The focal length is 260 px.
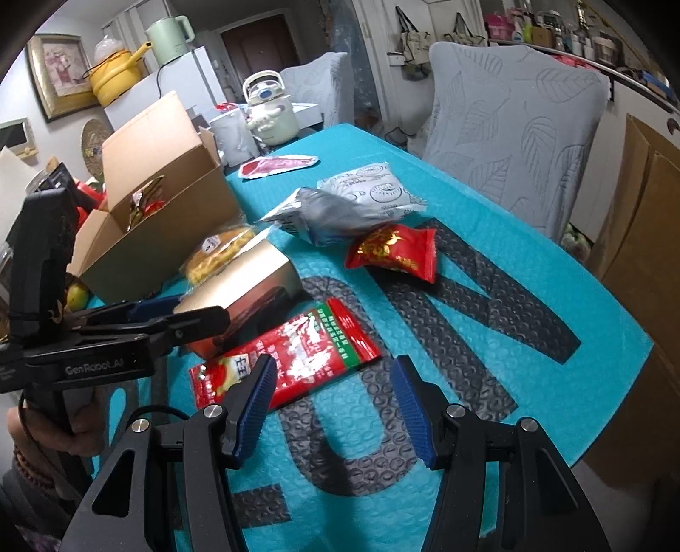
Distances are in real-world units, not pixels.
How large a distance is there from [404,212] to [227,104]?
2.657 ft

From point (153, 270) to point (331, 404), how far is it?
0.871 ft

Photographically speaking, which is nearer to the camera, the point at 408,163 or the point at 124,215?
the point at 408,163

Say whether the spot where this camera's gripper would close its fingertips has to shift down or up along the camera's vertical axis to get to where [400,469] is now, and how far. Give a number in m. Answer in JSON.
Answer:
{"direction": "down", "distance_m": 0.056}

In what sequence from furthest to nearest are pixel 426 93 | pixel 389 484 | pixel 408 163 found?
pixel 426 93 → pixel 408 163 → pixel 389 484

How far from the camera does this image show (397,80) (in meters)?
1.437

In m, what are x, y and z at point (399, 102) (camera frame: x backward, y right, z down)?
(-1.572, 0.495, -1.422)

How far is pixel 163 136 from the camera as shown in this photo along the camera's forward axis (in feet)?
1.230

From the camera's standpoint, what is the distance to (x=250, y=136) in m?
0.494

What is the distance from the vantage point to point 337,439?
0.130 m

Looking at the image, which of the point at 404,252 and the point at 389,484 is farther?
the point at 404,252

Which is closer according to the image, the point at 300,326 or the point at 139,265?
the point at 300,326

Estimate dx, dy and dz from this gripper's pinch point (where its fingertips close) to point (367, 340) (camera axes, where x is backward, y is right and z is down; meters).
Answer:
(-0.035, 0.020, -0.004)

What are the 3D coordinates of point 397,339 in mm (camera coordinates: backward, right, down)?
(-162, 40, 32)

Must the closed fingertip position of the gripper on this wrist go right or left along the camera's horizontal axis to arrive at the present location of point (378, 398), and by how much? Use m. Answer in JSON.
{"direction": "right", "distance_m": 0.024}

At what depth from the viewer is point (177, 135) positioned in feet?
1.238

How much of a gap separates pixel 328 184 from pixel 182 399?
244 millimetres

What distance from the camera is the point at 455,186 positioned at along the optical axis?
240mm

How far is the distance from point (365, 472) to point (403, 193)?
8.28 inches

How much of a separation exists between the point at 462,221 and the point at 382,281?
0.096 meters

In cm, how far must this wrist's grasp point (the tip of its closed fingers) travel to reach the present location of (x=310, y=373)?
3.2

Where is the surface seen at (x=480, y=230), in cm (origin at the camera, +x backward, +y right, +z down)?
(-19.5, 12.5, -5.1)

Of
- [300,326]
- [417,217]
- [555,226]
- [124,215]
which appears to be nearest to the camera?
[300,326]

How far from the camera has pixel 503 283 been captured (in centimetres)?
15.7

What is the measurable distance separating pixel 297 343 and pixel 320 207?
0.099m

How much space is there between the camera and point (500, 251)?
0.573 ft

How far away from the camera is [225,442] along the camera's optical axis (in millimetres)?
65
